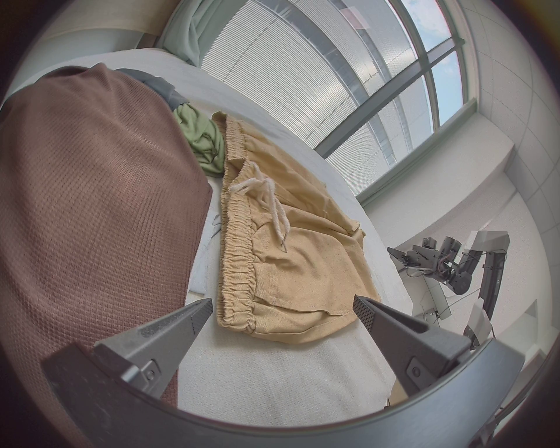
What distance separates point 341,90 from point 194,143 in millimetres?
1457

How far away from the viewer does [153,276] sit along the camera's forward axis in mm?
69

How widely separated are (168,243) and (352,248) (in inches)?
14.70

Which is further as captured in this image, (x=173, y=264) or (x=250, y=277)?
(x=250, y=277)

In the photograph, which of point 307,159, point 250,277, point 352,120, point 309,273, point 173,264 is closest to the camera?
point 173,264

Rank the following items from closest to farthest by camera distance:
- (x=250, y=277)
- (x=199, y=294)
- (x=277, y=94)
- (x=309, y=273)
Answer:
(x=199, y=294) < (x=250, y=277) < (x=309, y=273) < (x=277, y=94)

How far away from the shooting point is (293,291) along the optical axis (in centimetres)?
15.6

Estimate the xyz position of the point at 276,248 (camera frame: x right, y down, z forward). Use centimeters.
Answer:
(-0.4, 2.9, 18.1)

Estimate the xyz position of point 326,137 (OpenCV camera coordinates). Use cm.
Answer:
(46.4, -86.0, 133.6)

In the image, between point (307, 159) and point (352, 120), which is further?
point (352, 120)

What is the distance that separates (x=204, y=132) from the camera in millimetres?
173

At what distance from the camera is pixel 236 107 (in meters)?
0.446

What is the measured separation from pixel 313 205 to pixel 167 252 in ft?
0.838

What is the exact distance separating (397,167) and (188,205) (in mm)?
2329

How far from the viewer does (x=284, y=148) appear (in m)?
0.517

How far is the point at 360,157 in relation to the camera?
1.513 m

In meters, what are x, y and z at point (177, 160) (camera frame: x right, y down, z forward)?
(-0.106, -0.066, 0.130)

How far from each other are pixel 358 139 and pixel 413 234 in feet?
4.513

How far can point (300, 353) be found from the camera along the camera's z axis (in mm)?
126

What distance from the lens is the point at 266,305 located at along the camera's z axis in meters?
0.123

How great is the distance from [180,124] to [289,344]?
0.284m

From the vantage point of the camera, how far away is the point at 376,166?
1640 millimetres

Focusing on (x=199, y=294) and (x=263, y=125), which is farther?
(x=263, y=125)
